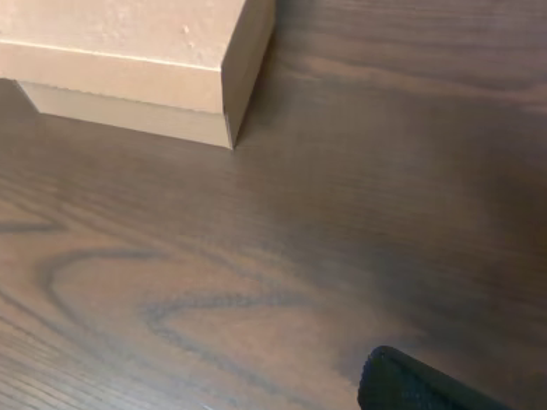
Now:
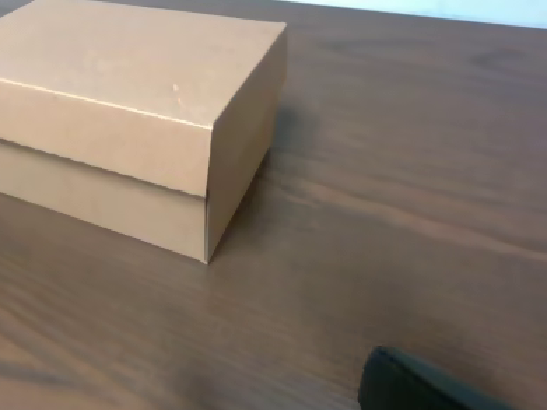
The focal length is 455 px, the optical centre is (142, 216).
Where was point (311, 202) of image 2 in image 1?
[312, 76]
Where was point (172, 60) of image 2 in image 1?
out of view
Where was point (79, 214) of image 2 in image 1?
[125, 125]
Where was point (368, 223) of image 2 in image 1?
[361, 88]
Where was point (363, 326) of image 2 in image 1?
[353, 180]
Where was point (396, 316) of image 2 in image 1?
[379, 168]
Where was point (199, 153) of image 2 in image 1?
[213, 85]
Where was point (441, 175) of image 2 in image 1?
[429, 26]
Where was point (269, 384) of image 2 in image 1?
[286, 232]
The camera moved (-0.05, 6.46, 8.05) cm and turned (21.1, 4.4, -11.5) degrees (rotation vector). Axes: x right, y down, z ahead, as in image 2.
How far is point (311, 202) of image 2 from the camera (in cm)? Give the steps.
In image 1: (312, 76)
Lens distortion: small
Without the rotation = (312, 76) rotated by (-21.1, -4.4, 11.5) degrees = (275, 279)
Disparity in y = 279 - 202 = 77 px
Pixels from centre = 279 - 216 = 63 px
Depth = (focal length · move down - pixels from centre · move ahead) / disparity = (455 · 6.46 - 63 · 8.05) / 77 = (2939.3 - 507.15) / 77 = 2432.15 / 77 = 31.6 cm
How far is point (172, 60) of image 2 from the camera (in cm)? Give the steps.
In image 1: out of view, so can't triangulate
Depth by eye ≈ 25.7 cm
